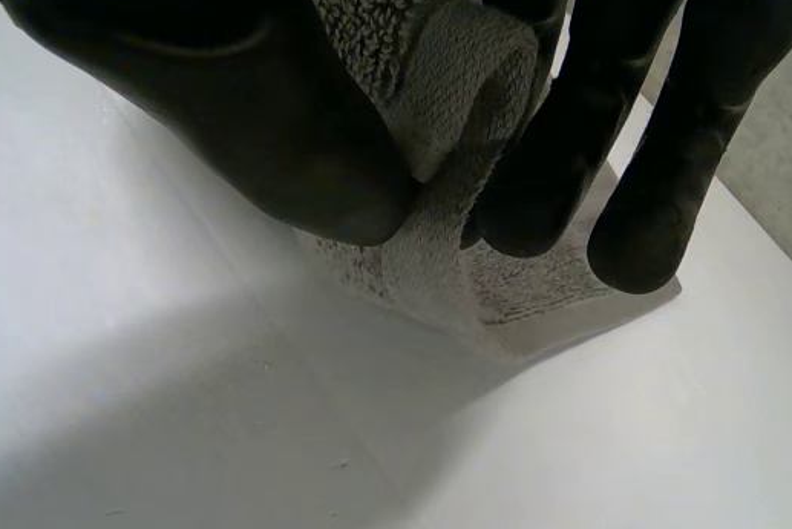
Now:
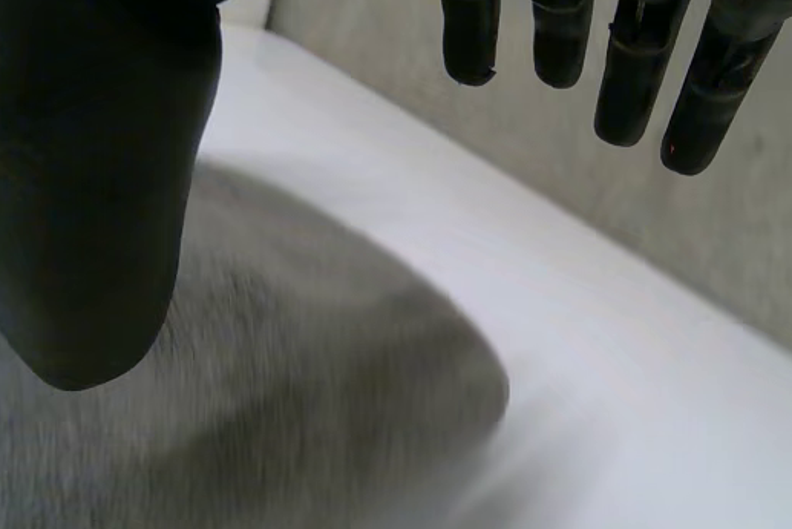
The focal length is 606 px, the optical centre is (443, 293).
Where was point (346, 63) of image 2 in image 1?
out of view
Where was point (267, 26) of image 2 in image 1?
out of view
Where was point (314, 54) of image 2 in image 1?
out of view
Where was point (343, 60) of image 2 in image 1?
out of view
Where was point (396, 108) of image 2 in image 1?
out of view
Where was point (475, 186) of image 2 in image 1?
out of view
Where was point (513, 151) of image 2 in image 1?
out of view
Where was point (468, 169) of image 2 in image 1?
out of view
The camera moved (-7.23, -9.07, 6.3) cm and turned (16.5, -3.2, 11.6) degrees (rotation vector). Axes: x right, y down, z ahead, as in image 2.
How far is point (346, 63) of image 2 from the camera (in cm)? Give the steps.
Match in image 1: out of view, so can't triangulate
Estimated depth ≈ 81.3 cm
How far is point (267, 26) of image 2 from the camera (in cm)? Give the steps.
Match in image 1: out of view, so can't triangulate
Estimated depth ≈ 87.1 cm
